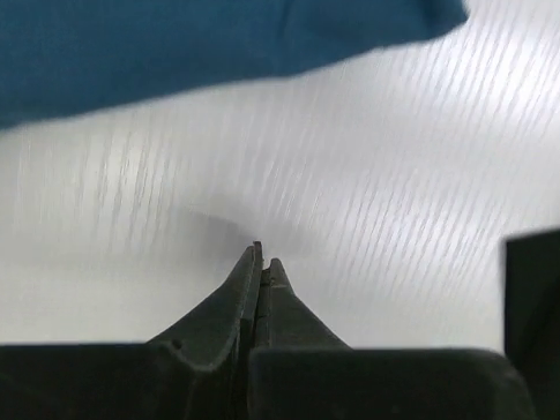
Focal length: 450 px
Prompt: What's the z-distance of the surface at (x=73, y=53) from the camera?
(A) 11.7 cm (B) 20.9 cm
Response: A

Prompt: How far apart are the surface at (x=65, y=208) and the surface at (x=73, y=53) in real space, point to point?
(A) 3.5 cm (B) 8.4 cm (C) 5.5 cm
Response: C

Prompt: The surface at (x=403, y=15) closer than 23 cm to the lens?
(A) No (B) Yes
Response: B

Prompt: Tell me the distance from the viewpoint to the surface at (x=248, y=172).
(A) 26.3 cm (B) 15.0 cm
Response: B

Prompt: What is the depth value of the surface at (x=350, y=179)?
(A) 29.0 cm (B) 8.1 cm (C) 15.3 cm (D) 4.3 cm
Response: C

